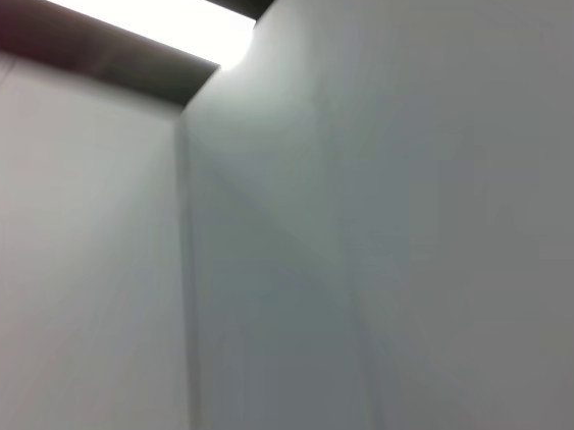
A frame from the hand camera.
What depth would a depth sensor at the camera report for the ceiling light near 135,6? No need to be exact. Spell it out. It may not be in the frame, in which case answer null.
one hundred twenty-three centimetres
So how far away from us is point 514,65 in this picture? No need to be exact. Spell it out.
sixty-five centimetres
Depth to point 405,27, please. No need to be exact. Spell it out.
eighty centimetres
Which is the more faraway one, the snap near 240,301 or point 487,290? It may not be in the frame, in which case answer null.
null
